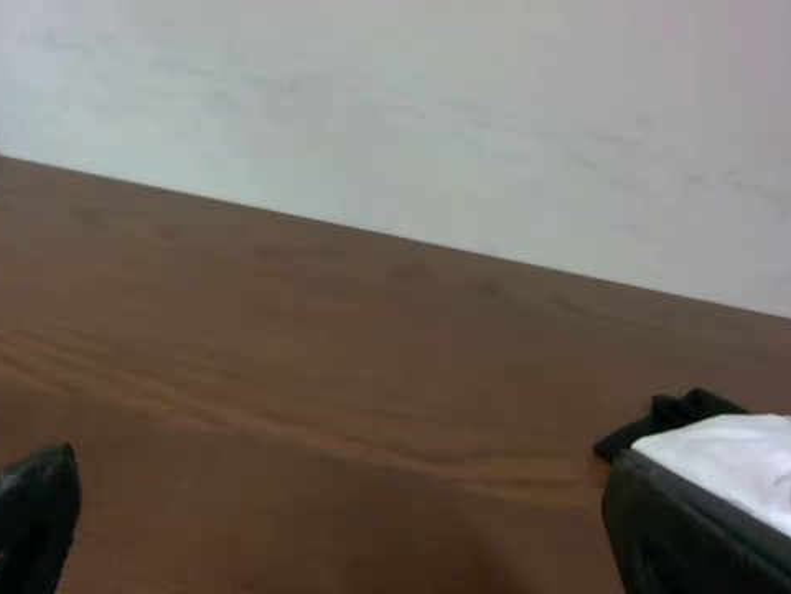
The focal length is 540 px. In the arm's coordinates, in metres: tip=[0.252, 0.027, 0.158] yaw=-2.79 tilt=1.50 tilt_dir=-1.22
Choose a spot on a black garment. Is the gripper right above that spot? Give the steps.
Black garment: pixel (678, 413)
Going straight down, the gripper lands: below the picture
Error right in the picture ≈ 0.249 m
Error up in the picture ≈ 0.220 m
Picture right, in the arm's axes = (cos(yaw), sin(yaw)) = (cos(-2.79), sin(-2.79)) = (-0.939, -0.344)
Picture up, in the arm's axes = (-sin(yaw), cos(yaw)) = (0.344, -0.939)
Move = error right × picture right + error up × picture up = 0.249 × (-0.939, -0.344) + 0.220 × (0.344, -0.939) = (-0.158, -0.292) m
New position = tip + move = (0.252, 0.027) + (-0.158, -0.292) = (0.094, -0.265) m
Distance to move = √((-0.158)² + (-0.292)²) = 0.332 m
Lined up (within 0.02 m)? 0.332 ≥ 0.02, so no
